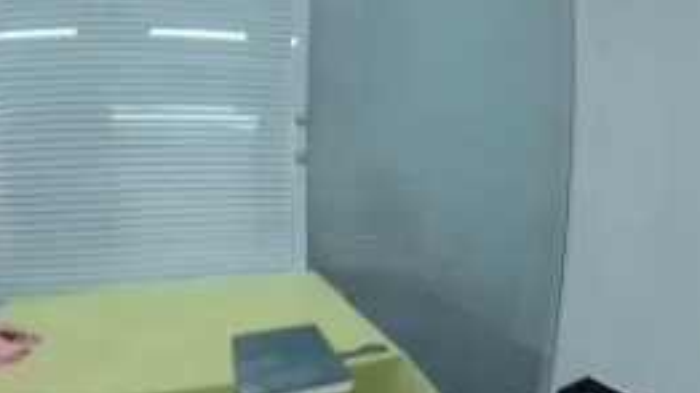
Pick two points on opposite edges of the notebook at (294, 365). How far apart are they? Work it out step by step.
Physical span ≈ 14.5 cm
Opposite edges: (232, 376), (340, 358)
Span in pixels = √((340 − 232)² + (376 − 358)²) = 109 px
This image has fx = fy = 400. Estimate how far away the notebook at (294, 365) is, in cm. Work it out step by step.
Depth = focal length × physical span ÷ span in pixels = 400 × 14.5 ÷ 109 = 53.2 cm
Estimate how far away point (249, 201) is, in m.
1.038
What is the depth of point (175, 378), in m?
0.480
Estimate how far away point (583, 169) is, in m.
1.548
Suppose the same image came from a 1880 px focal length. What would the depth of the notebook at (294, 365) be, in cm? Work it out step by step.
Depth = focal length × physical span ÷ span in pixels = 1880 × 14.5 ÷ 109 = 250.1 cm
